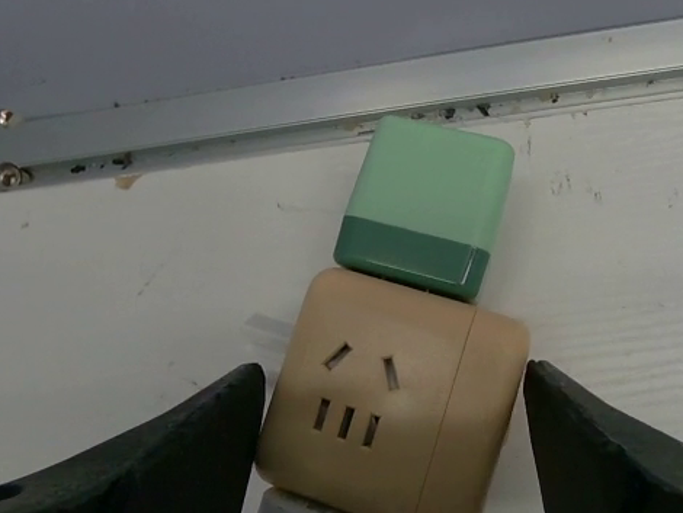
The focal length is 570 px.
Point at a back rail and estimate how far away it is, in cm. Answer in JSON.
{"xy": [536, 69], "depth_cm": 20.7}
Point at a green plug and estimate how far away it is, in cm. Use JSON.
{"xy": [426, 192], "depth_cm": 14.6}
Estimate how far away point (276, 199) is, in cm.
20.7
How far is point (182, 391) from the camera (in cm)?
19.8
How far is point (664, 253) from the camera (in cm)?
18.6
